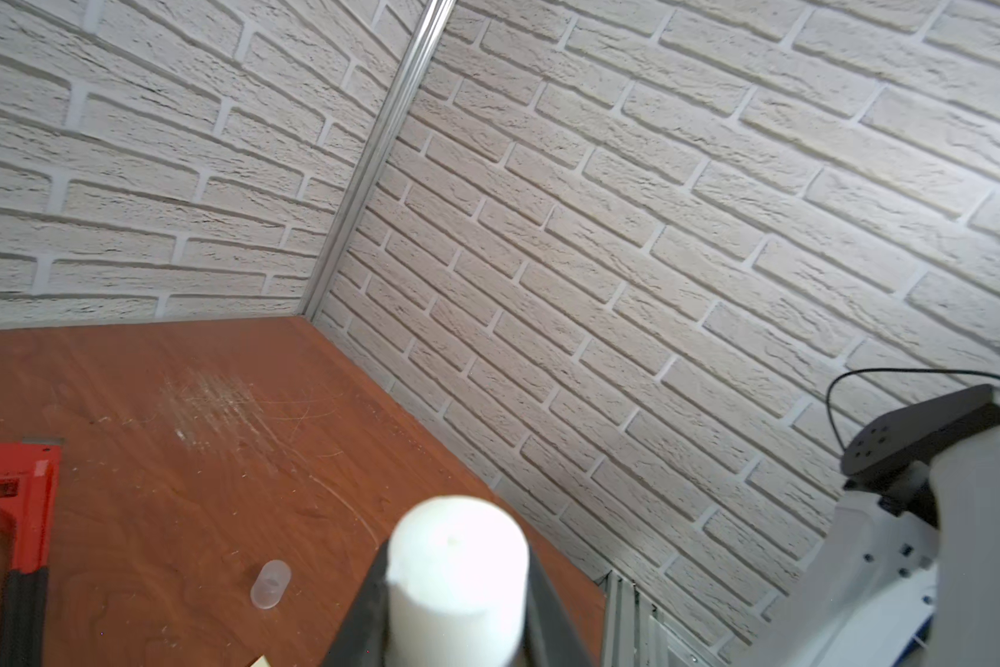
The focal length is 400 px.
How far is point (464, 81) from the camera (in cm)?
69.4
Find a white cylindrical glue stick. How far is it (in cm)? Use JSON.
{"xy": [456, 547], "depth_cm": 6.7}
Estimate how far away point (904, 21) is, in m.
0.457
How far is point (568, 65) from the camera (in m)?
0.616
